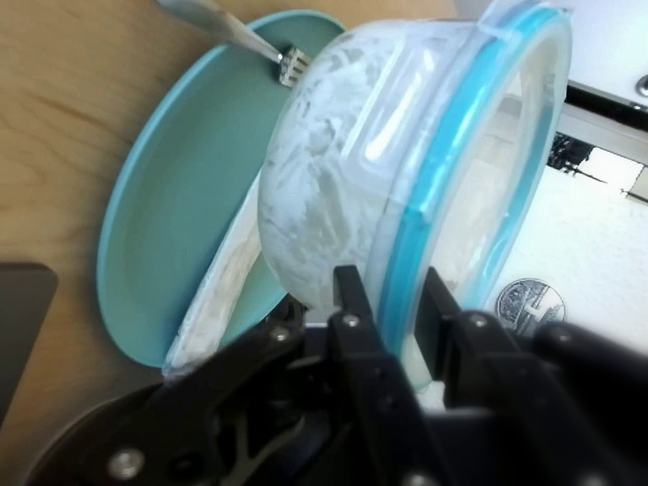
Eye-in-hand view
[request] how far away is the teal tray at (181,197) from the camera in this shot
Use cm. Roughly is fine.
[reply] Looks like 30 cm.
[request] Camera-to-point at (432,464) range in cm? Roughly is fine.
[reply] The point at (432,464) sits about 7 cm away.
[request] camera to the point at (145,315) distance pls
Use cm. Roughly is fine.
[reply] Roughly 31 cm.
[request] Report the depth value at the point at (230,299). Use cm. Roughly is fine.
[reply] It's 38 cm away.
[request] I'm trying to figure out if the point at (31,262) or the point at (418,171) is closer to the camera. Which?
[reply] The closer one is the point at (418,171).
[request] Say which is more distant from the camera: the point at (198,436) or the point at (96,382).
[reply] The point at (96,382) is the more distant one.
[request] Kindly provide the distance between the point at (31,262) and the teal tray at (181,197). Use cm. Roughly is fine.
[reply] I get 9 cm.
